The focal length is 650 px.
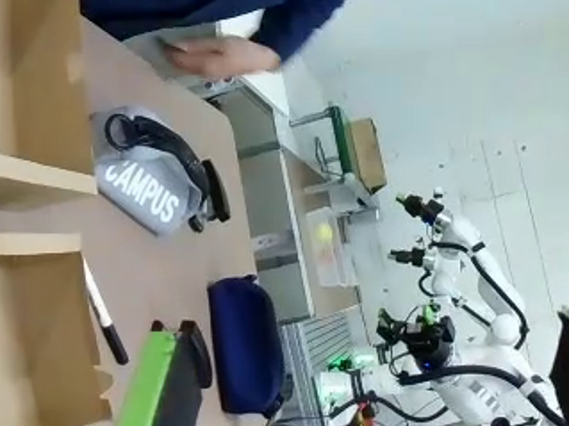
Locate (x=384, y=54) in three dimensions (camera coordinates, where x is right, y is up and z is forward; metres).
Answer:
(0.593, 0.951, 3.760)

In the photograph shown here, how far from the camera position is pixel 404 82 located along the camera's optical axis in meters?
3.67

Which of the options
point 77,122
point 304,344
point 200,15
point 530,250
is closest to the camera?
point 77,122

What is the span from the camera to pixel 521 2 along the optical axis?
131.64 inches

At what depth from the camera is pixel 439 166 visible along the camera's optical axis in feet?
11.39

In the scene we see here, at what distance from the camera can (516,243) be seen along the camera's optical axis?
128.02 inches

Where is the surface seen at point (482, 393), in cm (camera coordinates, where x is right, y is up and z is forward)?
(38.3, -36.0, 120.2)

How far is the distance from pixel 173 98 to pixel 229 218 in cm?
21.4

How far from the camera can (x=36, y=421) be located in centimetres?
50.8

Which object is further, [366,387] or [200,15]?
[366,387]

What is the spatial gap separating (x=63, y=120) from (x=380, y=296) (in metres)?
2.89

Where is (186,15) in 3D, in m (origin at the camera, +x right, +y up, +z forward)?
(-0.134, 0.261, 0.827)

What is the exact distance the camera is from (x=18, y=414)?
1.613 feet

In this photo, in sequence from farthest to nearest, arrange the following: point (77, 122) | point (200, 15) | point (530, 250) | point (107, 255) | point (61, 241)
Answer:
point (530, 250) → point (200, 15) → point (107, 255) → point (77, 122) → point (61, 241)

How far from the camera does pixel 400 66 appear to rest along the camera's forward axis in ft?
12.16

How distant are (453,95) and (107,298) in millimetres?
3195

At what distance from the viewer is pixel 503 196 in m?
3.33

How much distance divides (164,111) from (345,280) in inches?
59.38

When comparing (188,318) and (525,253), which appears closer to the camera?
(188,318)

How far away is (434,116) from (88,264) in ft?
10.29

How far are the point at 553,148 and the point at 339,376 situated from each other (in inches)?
82.69

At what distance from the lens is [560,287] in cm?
314.5

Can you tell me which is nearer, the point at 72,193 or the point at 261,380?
the point at 72,193
